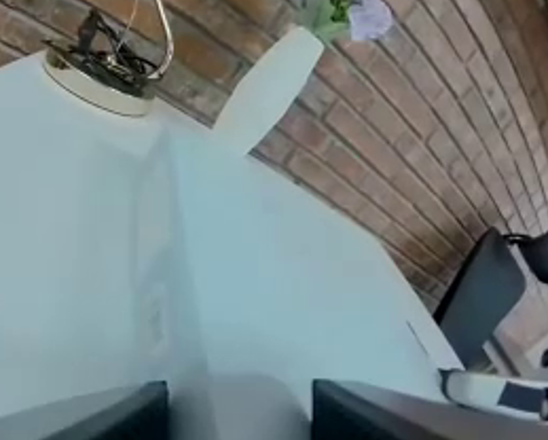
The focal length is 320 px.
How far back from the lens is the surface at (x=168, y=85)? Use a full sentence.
The camera's distance to the surface at (x=168, y=85) comes out to 19.6 inches.
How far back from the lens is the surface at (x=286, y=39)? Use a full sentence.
The camera's distance to the surface at (x=286, y=39) comes out to 15.2 inches.
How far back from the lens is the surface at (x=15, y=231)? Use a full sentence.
The camera's distance to the surface at (x=15, y=231) comes out to 5.5 inches.
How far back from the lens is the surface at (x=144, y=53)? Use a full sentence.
The camera's distance to the surface at (x=144, y=53) comes out to 18.0 inches.
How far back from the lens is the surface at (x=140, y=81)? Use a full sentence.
The camera's distance to the surface at (x=140, y=81) comes out to 14.4 inches.
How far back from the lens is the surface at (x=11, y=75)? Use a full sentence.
The camera's distance to the surface at (x=11, y=75) comes out to 9.9 inches.
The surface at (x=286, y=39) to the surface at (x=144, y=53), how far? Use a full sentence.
In the real scene, the surface at (x=286, y=39) and the surface at (x=144, y=53) are separated by 9.3 inches, point to point.
